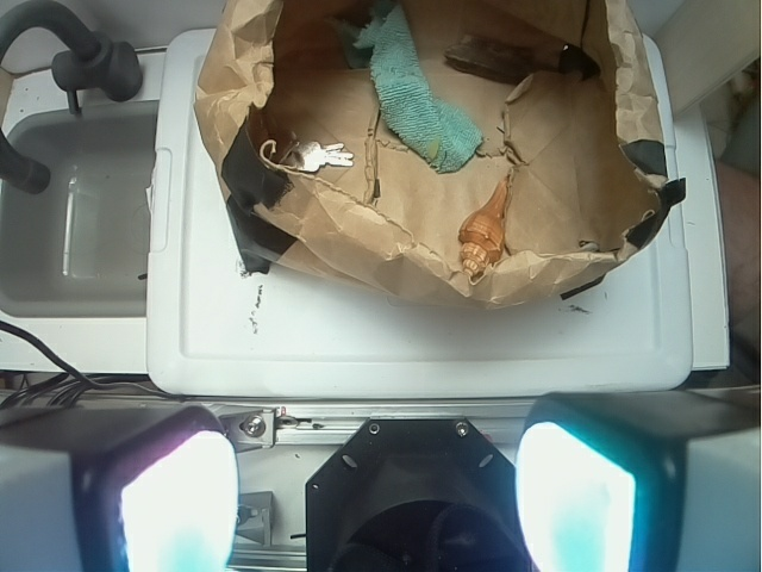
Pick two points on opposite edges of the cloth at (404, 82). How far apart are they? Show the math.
Physical size ≈ 12.1 cm
Opposite edges: (368, 24), (458, 168)
Apparent size = √((458 − 368)² + (168 − 24)²) = 170 px
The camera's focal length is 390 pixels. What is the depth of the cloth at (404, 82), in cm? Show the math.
Distance from the camera = focal length × physical size ÷ apparent size = 390 × 12.1 ÷ 170 = 27.8 cm
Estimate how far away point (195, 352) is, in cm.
29.6
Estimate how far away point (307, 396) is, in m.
0.290
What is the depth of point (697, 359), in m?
0.280
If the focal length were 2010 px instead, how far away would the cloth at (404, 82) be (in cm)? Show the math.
Distance from the camera = focal length × physical size ÷ apparent size = 2010 × 12.1 ÷ 170 = 143.1 cm
